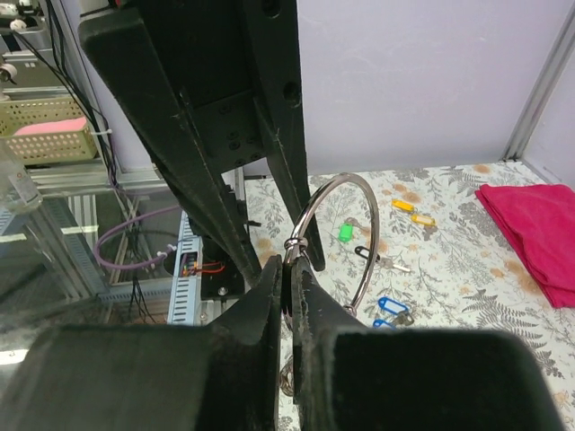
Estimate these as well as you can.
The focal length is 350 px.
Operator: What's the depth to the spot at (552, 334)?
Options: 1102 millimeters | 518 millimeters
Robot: 518 millimeters
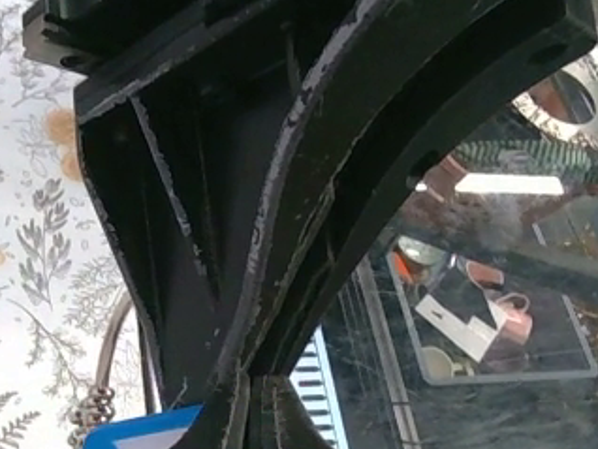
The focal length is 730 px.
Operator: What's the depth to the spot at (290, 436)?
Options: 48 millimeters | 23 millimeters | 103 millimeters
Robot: 103 millimeters
